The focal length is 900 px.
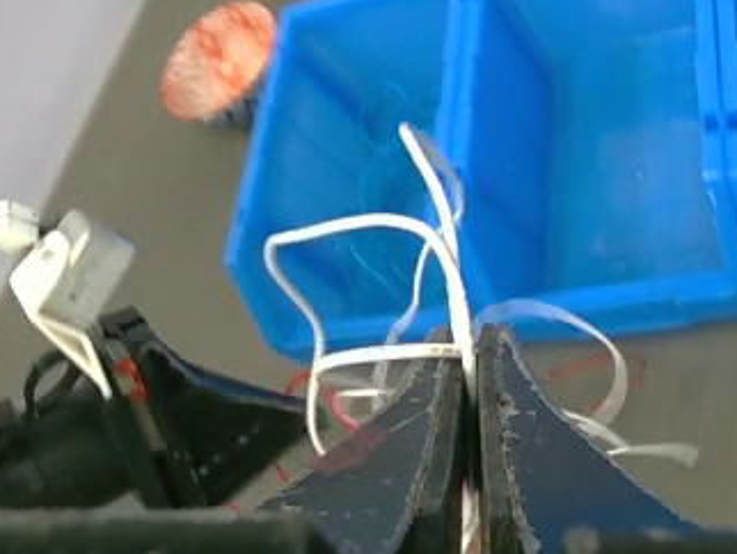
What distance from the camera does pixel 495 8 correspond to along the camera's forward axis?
555 millimetres

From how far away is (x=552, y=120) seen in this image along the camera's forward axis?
1.997 feet

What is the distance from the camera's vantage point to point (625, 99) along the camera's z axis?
58.3 centimetres

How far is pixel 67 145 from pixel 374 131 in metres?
0.397

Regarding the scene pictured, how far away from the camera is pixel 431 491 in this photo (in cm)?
8.4

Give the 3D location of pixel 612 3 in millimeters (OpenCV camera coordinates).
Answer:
(160, -181, 568)

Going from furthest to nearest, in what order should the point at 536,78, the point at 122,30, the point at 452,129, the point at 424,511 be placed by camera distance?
the point at 122,30 → the point at 536,78 → the point at 452,129 → the point at 424,511

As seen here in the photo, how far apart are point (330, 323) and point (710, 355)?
0.233 meters

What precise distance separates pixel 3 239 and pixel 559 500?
361 mm

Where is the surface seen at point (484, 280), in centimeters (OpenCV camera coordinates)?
(6.4, 0.2, 49.3)

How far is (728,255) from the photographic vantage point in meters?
0.424

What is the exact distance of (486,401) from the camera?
109 millimetres

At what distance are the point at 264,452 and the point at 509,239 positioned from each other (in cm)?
18.2

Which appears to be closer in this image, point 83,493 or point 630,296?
point 83,493

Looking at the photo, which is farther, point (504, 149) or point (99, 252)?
point (504, 149)

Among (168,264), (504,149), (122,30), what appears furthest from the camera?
(122,30)

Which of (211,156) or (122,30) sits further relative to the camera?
(122,30)

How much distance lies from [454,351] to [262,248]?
1.493 feet

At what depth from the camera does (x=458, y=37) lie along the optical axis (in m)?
0.537

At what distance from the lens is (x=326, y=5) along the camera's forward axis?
620mm

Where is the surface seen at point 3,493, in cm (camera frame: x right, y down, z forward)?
(-14.8, 8.8, 39.7)

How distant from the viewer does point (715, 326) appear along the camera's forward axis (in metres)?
0.490

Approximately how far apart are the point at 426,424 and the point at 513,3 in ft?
1.723
